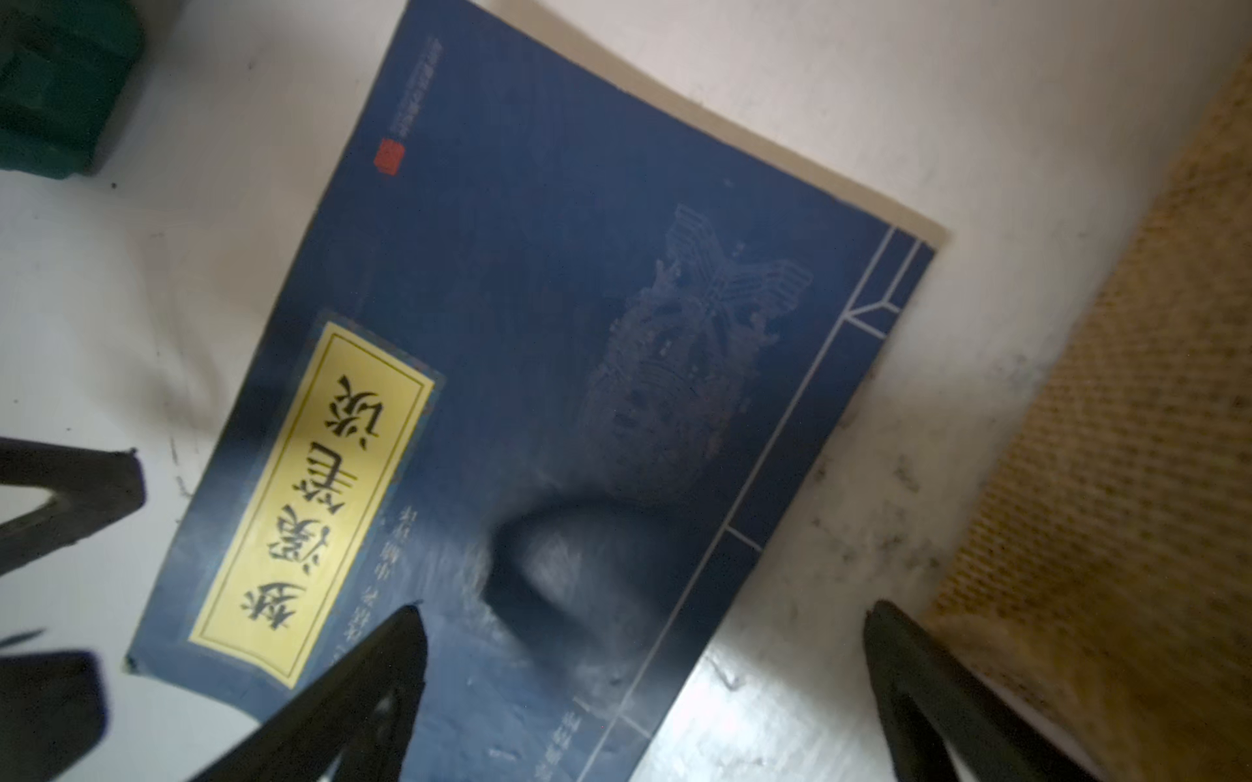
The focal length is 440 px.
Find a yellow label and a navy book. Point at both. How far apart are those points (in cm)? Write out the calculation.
Yellow label: at (349, 425), depth ≈ 11.4 cm
Navy book: at (584, 316), depth ≈ 10.5 cm
Difference across the image ≈ 6.7 cm
Depth difference = 11.4 - 10.5 = 0.9 cm
Straight-line distance = √(difference across the image² + depth difference²) = √(6.7² + 0.9²) = 6.8 cm
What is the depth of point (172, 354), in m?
0.152
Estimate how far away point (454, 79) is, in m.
0.108
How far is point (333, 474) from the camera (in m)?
0.115
